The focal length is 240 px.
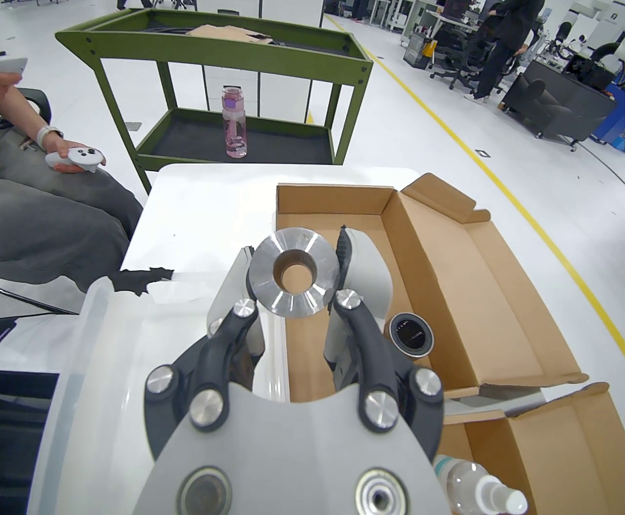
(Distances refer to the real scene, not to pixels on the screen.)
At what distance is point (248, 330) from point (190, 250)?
0.34 metres

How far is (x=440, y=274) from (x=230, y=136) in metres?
0.78

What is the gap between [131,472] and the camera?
8.61 inches

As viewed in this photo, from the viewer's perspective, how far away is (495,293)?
38.4 cm

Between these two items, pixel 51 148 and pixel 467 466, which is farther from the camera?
pixel 51 148

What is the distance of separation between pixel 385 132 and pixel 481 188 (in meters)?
0.90

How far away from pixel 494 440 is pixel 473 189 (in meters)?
1.86

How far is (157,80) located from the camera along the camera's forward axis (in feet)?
7.13

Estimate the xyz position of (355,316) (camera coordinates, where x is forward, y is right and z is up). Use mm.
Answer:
(84, 18, -25)

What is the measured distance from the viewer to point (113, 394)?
25.6 cm

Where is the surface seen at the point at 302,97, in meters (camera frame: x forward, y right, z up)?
(1.758, -0.017, 1.157)

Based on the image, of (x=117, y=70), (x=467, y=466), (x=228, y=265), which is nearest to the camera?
(x=467, y=466)

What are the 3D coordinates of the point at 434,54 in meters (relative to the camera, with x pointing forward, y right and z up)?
(3.400, 2.050, 3.026)

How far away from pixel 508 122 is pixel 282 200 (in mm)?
3716

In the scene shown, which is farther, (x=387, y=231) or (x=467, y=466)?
(x=387, y=231)

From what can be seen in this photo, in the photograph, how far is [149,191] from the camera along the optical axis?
32.29 inches

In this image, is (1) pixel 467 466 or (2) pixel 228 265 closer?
(1) pixel 467 466

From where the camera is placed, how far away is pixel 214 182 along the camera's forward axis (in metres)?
0.48

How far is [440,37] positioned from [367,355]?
5181 mm

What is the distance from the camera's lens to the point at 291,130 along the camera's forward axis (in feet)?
3.16

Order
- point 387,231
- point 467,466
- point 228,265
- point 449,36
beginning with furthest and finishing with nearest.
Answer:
point 449,36 > point 387,231 > point 228,265 > point 467,466

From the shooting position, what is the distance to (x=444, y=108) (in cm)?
255.9

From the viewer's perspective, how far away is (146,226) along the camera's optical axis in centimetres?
40.4
